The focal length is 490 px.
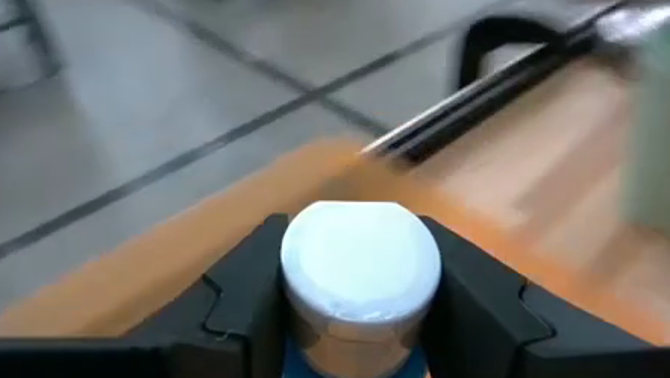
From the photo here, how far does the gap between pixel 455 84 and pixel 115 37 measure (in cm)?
287.5

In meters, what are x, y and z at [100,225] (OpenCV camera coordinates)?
(-0.780, 0.121, 1.590)

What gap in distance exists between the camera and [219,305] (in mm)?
67

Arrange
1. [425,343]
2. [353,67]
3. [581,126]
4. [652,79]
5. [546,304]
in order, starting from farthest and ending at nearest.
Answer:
[353,67] → [581,126] → [652,79] → [425,343] → [546,304]

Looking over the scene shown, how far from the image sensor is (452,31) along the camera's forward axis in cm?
255.8

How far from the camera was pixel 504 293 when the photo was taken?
7.3 cm

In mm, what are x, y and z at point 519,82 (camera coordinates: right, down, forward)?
(155, -90, 421)

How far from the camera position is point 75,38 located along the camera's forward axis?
285.3 centimetres

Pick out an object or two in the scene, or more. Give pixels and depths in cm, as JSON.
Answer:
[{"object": "white cap", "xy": [356, 270], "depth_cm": 8.0}]

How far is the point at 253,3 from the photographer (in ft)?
10.168

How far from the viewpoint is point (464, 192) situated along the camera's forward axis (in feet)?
1.119

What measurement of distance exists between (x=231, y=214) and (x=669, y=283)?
0.776 ft

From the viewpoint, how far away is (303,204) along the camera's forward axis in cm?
28.6

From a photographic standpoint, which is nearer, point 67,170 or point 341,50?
point 67,170

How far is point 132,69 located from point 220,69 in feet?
1.645

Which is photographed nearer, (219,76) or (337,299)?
(337,299)

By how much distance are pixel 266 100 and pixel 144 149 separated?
0.557 m

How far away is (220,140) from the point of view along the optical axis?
1.922 metres
